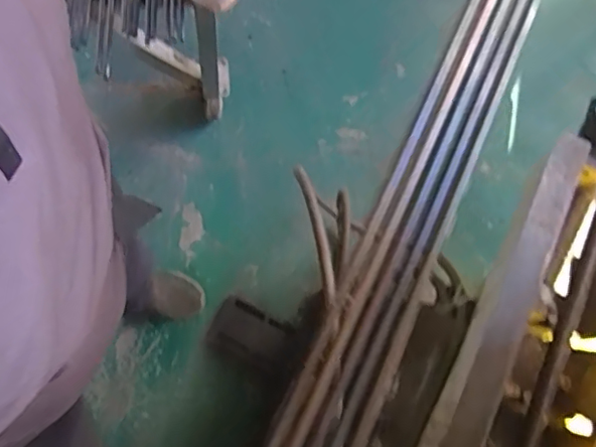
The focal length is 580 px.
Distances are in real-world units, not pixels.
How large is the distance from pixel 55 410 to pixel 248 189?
1.121 metres

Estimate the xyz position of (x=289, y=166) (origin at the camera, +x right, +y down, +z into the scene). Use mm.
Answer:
(-24, -152, 1544)

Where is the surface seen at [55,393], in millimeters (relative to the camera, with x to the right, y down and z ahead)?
(-178, 124, 411)

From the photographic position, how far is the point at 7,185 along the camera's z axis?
25.9 centimetres

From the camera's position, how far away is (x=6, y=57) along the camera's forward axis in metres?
0.241

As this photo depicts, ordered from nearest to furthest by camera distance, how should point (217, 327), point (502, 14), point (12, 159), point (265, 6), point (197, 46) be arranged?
1. point (12, 159)
2. point (502, 14)
3. point (197, 46)
4. point (217, 327)
5. point (265, 6)

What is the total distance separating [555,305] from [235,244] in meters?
0.765

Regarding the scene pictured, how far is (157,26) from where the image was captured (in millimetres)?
1029

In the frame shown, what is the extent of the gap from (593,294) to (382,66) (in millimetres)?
870

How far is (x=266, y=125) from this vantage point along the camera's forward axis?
5.161 ft

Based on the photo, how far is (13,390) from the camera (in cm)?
33.4

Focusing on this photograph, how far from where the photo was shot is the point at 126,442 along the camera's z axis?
1282mm

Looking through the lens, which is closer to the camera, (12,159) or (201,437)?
(12,159)

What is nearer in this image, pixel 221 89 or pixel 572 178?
pixel 572 178

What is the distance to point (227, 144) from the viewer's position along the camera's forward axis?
5.053 ft

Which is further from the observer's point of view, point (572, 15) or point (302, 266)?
point (572, 15)

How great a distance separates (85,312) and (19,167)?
0.136 meters

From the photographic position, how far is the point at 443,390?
93.9 centimetres

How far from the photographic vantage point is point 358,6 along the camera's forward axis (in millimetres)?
1676

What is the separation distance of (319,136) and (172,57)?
46.4 centimetres

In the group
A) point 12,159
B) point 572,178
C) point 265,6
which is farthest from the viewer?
point 265,6

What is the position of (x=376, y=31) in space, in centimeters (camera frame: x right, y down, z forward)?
(21.8, -54.2, 164.8)

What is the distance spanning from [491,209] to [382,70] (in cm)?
47.6
